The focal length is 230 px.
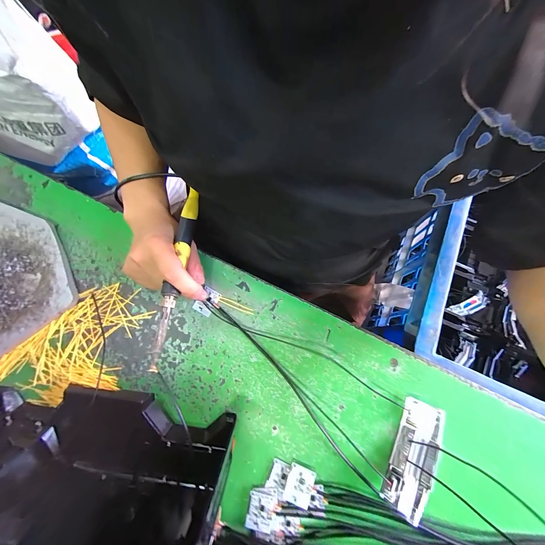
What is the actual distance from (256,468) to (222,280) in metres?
0.210

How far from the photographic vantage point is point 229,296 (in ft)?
0.963

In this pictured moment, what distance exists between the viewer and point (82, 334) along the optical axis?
288mm

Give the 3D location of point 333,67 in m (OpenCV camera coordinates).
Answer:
(0.035, -0.117, 0.133)

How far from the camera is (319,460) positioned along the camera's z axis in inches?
9.68

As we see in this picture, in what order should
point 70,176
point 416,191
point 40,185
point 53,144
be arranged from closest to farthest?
1. point 416,191
2. point 40,185
3. point 53,144
4. point 70,176

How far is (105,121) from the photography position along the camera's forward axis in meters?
0.291

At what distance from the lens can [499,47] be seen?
10.8cm

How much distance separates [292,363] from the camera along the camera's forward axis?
27.2cm

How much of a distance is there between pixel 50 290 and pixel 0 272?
0.246ft

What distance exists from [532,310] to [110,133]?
0.484 metres

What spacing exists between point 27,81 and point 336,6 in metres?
0.544

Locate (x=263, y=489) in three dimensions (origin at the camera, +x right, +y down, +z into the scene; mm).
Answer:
(-9, 224, 240)

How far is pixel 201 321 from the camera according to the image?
0.946 ft

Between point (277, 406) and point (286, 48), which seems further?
point (277, 406)

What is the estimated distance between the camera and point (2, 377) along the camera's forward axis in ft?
0.932

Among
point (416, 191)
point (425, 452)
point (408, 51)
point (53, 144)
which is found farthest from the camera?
point (53, 144)

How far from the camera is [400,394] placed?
25.8cm

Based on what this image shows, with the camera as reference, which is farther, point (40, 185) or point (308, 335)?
point (40, 185)

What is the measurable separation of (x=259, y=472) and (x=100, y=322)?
9.93 inches

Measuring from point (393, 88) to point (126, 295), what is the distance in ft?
1.092

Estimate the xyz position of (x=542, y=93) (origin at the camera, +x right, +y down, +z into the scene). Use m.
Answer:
(0.132, -0.087, 0.113)

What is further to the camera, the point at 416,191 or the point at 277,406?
the point at 277,406
